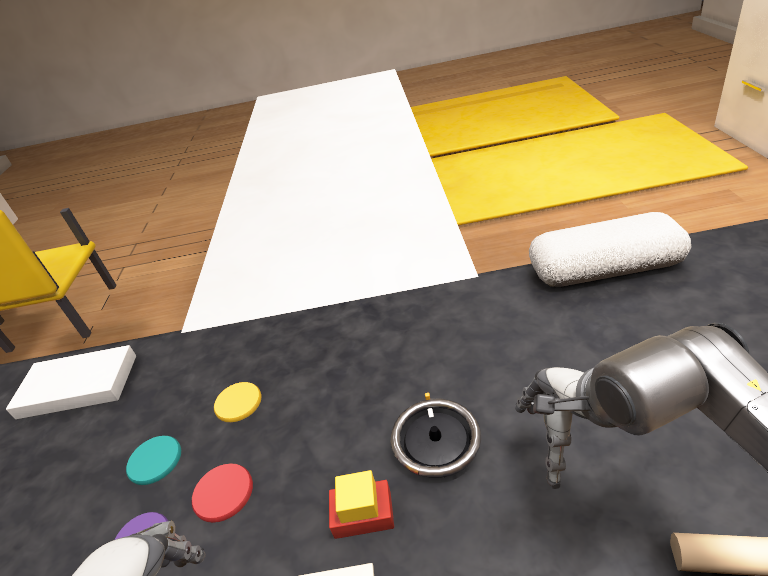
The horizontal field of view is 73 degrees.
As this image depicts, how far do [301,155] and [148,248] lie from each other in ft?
5.668

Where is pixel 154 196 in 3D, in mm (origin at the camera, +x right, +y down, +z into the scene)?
(-1675, -668, 3776)

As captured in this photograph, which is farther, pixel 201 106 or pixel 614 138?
pixel 201 106

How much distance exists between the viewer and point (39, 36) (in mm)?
4722

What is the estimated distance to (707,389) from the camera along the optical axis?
47.2 cm

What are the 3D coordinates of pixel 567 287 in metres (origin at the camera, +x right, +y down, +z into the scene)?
(0.391, -0.001, 1.101)

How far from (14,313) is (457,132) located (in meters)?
2.930

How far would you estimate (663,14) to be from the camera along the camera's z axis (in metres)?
5.103

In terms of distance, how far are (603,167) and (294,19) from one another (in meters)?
3.340

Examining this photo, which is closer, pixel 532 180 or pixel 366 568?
pixel 366 568

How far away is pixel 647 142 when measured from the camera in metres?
3.110

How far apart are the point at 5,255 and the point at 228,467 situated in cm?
156.8

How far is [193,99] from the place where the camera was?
16.994ft

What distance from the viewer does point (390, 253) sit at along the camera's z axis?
4.303 feet

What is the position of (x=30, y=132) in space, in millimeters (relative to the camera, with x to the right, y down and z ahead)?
(-3572, -1571, 5228)

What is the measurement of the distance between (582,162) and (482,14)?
2681 millimetres

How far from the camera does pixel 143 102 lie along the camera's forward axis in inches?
202.87

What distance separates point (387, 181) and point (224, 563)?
1.165 metres

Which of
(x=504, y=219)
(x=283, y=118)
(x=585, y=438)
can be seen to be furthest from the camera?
(x=504, y=219)

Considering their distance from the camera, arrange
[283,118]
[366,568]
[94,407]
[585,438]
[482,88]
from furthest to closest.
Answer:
[482,88] → [283,118] → [94,407] → [585,438] → [366,568]

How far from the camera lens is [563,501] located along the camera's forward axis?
746 millimetres

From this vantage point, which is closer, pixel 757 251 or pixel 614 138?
pixel 757 251

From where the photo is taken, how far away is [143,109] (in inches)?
204.47
